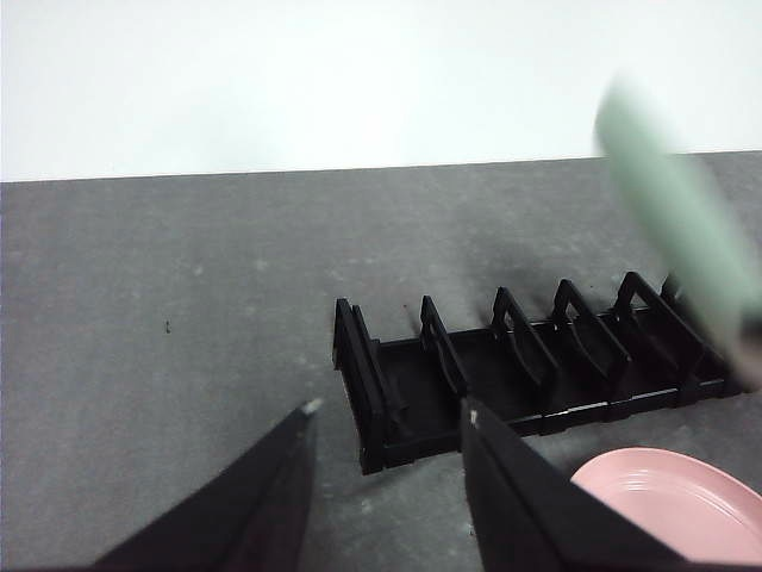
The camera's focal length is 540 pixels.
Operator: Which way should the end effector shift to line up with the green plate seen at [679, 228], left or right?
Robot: right
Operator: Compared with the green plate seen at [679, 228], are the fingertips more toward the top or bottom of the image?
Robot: bottom
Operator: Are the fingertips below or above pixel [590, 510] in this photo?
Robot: above
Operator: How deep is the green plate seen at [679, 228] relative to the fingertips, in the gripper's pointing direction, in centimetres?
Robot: 17.1
